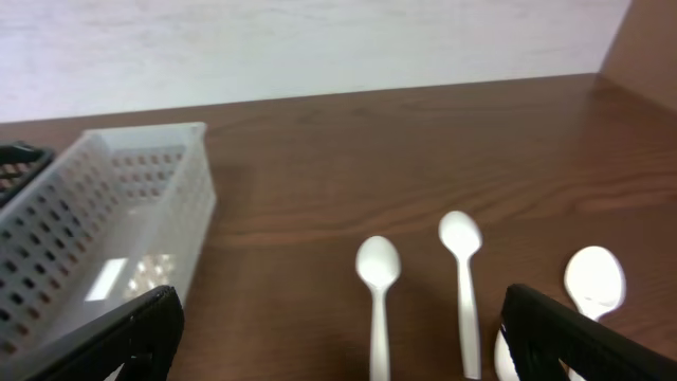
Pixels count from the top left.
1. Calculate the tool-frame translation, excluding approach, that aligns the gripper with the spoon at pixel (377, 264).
The alignment correction needed for the spoon at pixel (377, 264) in the gripper's own frame is 3.5 cm right and 11.4 cm down.
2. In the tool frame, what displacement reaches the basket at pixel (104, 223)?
Go 23.6 cm left, 10.4 cm down and 22.6 cm forward.
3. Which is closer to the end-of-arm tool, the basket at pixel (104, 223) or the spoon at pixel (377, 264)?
The spoon is the closer one.
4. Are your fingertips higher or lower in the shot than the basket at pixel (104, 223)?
In the shot, the fingertips appear lower than the basket at pixel (104, 223).
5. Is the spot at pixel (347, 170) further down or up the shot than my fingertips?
The spot at pixel (347, 170) is further up in the shot.
